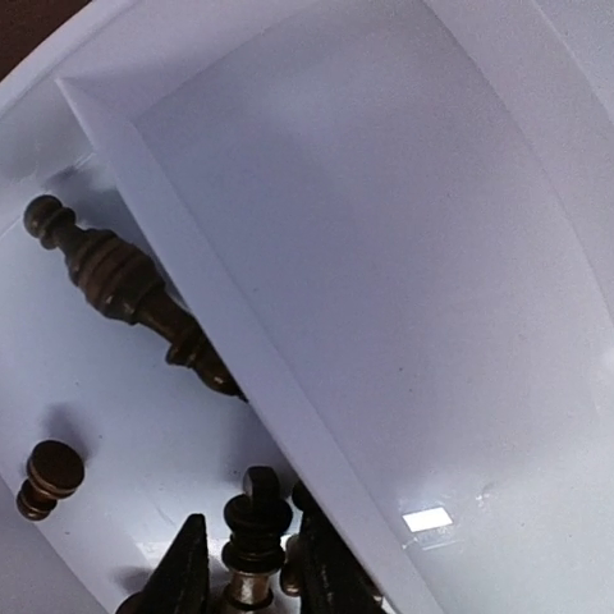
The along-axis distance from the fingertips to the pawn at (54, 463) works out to 16 mm.
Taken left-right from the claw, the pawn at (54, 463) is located 54 mm left.
